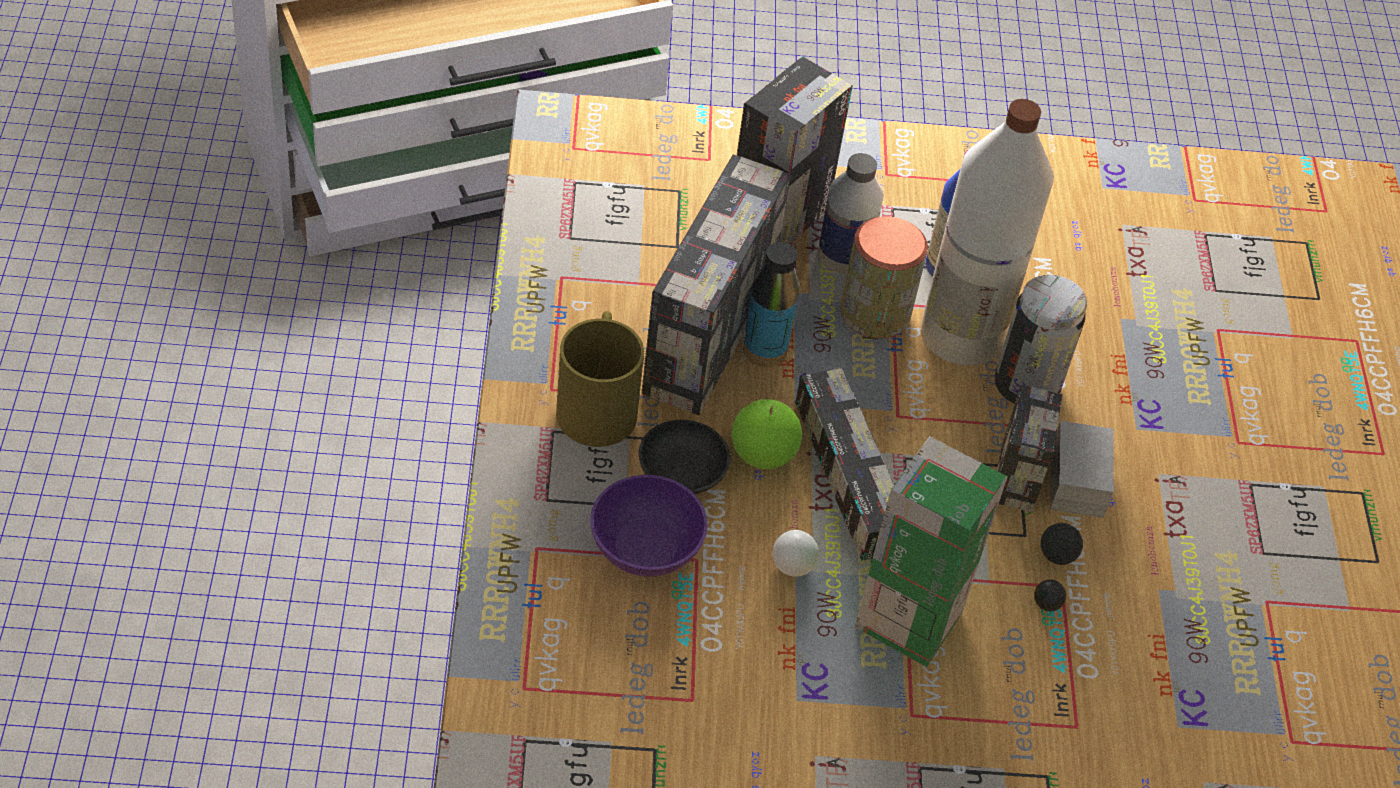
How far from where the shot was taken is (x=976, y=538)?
180.4 cm

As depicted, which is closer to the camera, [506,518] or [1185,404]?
[506,518]

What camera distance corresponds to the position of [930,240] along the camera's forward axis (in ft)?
7.274

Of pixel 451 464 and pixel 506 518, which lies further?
pixel 451 464

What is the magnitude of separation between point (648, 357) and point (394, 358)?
129.7 cm

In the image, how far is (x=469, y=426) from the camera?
125.84 inches

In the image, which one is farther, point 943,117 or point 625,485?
point 943,117

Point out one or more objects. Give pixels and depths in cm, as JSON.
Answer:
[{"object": "bottle", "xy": [988, 240], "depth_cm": 201.5}, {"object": "box", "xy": [712, 284], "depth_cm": 198.5}]

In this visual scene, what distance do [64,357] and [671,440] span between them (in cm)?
150.2

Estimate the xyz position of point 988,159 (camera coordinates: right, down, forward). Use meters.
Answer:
(0.270, -0.219, 1.971)

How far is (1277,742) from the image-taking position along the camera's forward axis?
1.895m

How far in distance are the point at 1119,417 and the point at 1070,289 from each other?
0.160 metres

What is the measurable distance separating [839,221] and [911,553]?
0.473m

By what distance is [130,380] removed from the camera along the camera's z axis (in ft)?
10.479

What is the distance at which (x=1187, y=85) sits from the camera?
3.858m

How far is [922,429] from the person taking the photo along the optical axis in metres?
2.092

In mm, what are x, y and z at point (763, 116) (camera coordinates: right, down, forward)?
(63, -276, 2101)

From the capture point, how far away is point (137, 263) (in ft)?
10.980
